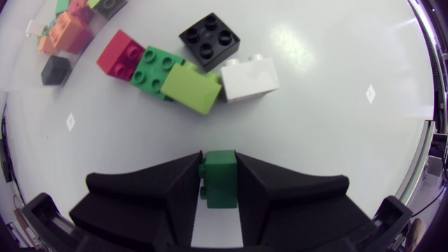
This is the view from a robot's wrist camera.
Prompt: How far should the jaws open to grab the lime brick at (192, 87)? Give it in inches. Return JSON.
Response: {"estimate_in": 0.8}

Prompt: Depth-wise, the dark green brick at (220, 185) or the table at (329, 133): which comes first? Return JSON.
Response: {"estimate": "dark green brick"}

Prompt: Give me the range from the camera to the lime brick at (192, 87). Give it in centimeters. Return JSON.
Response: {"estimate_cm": 8.8}

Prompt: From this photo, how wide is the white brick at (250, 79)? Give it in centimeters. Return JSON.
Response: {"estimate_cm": 2.0}

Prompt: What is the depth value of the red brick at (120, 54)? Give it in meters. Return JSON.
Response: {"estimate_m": 0.090}

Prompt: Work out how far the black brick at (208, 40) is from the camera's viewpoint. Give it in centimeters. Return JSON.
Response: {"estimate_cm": 10.2}

